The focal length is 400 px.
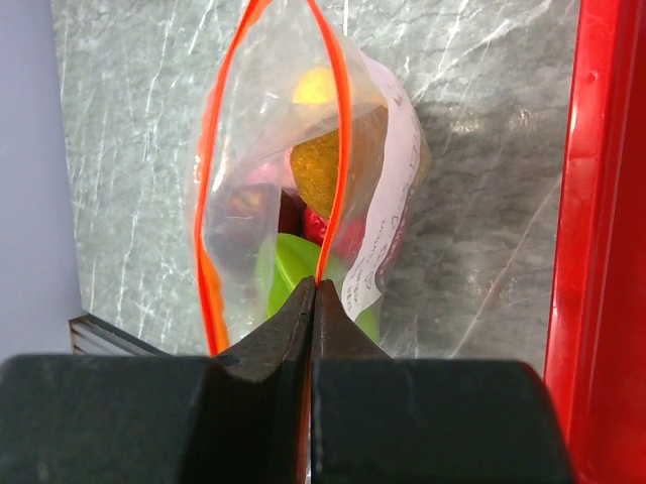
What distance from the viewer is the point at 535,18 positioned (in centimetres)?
23.3

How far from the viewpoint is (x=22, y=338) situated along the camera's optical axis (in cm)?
61.6

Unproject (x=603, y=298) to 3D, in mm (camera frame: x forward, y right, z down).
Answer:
(228, 158, 34)

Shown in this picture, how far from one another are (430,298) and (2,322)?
0.646m

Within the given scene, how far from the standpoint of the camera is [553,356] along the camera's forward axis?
18.3cm

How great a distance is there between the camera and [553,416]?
32 mm

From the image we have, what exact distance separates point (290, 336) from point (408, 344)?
243 millimetres

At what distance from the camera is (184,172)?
1.459 ft

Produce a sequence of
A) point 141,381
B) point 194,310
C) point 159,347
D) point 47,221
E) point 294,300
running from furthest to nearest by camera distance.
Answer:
point 47,221 > point 159,347 > point 194,310 > point 294,300 > point 141,381

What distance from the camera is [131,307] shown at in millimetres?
559

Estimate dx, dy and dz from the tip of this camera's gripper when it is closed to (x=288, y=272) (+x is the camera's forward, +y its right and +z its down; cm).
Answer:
(6.6, -1.8, -0.1)

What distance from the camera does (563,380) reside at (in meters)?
0.182

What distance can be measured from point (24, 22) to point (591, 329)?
0.768 metres

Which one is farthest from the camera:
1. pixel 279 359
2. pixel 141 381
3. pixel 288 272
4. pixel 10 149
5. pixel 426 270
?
pixel 10 149

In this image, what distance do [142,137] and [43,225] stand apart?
279 mm

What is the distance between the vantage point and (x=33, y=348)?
0.633 meters

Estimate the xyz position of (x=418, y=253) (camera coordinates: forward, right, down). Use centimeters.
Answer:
(29.8, 6.6, 1.0)

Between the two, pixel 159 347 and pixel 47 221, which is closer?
pixel 159 347

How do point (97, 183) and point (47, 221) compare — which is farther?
point (47, 221)

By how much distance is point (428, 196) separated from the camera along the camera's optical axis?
0.942ft

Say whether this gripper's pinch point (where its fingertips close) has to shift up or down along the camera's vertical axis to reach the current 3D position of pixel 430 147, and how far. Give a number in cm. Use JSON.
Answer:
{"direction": "up", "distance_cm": 8.4}

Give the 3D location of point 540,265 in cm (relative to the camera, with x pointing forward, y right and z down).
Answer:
(25.2, 13.4, 1.6)

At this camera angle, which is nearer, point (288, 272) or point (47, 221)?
point (288, 272)

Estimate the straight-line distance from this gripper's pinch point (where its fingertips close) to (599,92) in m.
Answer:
0.138

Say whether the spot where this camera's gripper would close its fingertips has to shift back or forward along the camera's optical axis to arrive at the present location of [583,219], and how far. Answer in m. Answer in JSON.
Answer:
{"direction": "forward", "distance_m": 0.018}

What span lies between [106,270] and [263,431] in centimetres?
62.3

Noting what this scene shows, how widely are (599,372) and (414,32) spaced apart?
0.250m
